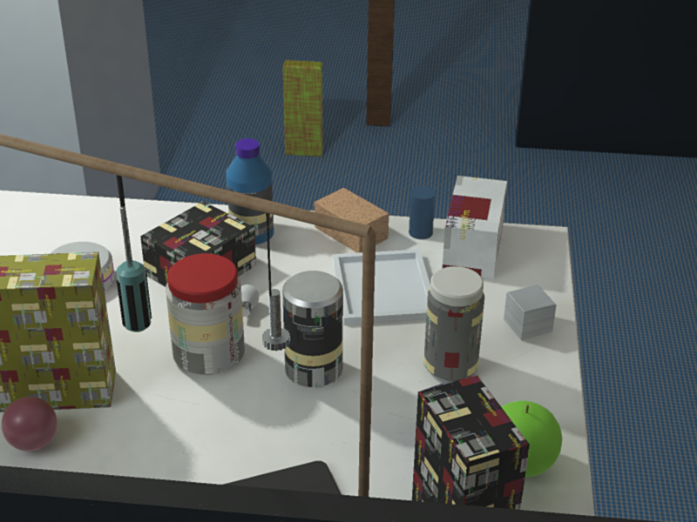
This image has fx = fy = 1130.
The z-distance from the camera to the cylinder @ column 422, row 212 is 4.9 ft.
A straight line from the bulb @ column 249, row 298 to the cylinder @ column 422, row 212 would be 0.9 ft long.
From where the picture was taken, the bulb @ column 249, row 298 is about 4.5 ft away.
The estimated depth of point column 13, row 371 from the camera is 4.0 ft.
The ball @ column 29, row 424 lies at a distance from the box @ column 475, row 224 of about 1.9 ft.
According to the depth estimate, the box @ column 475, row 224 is 4.7 ft from the camera.
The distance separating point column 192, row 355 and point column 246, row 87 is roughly 7.6 ft.
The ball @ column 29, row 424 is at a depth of 3.8 ft.
